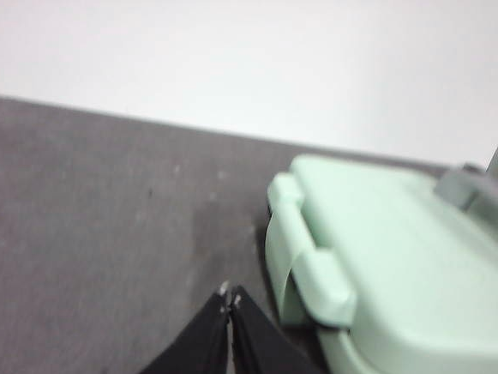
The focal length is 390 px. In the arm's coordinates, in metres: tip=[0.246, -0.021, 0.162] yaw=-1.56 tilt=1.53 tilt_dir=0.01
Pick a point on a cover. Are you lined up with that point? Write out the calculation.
Cover: at (395, 258)
Going straight down, the gripper lands: below the image
Gap right in the image: about 0.119 m
Gap up in the image: about 0.130 m
Image right, in the arm's axes = (cos(yaw), sin(yaw)) = (cos(-1.56), sin(-1.56)) = (0.011, -1.000)
Image up, in the arm's axes = (-sin(yaw), cos(yaw)) = (1.000, 0.011)
Move = gap right * image right + gap up * image up = 0.119 * (0.011, -1.000) + 0.130 * (1.000, 0.011) = (0.131, -0.118) m
New position = tip + move = (0.246, -0.021) + (0.131, -0.118) = (0.377, -0.139) m
Distance to move = sqrt(0.131^2 + (-0.118)^2) = 0.176 m
Lined up (within 0.02 m)? 0.176 >= 0.02, so no
